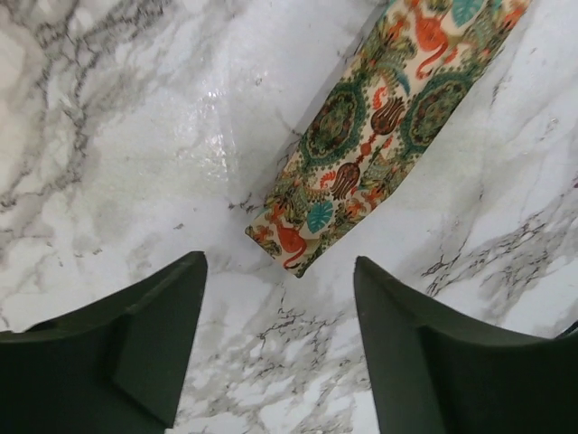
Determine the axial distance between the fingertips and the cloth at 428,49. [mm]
73 millimetres
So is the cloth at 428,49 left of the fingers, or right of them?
right
